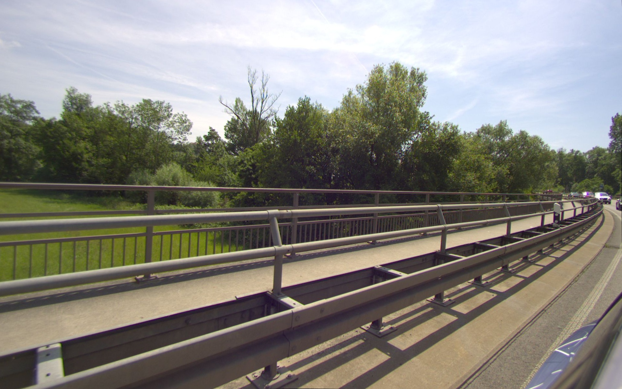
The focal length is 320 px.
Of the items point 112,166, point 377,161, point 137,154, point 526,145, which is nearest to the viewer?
point 377,161

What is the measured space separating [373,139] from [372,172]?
2356 mm

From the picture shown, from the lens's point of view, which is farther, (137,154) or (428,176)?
(137,154)

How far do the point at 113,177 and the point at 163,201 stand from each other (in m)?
25.1

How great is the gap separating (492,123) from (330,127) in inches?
1731

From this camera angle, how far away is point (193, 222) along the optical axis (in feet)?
117

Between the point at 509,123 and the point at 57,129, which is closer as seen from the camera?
the point at 509,123

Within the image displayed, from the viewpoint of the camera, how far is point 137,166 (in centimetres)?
5764

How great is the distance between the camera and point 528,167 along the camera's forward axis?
55574mm

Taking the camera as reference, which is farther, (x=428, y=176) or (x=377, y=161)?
(x=377, y=161)

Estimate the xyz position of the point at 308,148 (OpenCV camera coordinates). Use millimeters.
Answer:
(136, -3530, 27900)

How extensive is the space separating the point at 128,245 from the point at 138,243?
4.32ft

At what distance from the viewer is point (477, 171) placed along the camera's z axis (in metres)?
25.1

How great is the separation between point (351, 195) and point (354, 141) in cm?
465

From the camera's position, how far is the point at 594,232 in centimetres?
1202

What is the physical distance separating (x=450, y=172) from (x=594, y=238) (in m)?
16.4

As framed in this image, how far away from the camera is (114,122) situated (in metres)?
59.4

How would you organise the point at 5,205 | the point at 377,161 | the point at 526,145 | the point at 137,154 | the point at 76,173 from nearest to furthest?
the point at 377,161 → the point at 5,205 → the point at 526,145 → the point at 137,154 → the point at 76,173

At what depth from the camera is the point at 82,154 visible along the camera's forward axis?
2353 inches

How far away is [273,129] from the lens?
28545 mm

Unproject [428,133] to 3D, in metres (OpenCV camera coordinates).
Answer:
(8.69, -3.95, 23.04)

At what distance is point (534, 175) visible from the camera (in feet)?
159

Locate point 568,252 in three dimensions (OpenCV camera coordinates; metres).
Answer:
(6.28, 1.42, 7.72)
